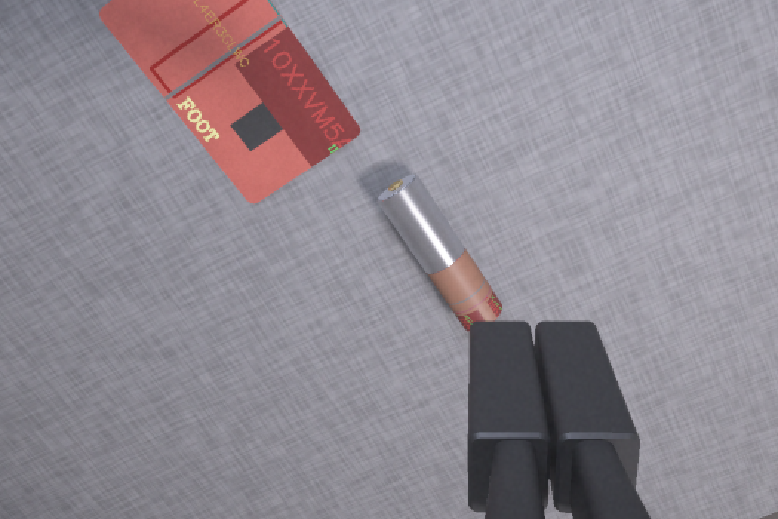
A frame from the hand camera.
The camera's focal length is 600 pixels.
**30 cm forward along the gripper axis — would that still leave it short of the card?**
nope

**How much approach distance remains between the fingertips and the battery?**
11.8 cm

**For the battery, what's the left/right correction for the gripper?**
2.3 cm to the left

**is the card more right than the gripper fingers**
nope

**How far does the TCP still need to travel forward to reach the level of point 350,221?**
13.4 cm

**What direction, left or right, puts the gripper in line with point 350,221?**
left

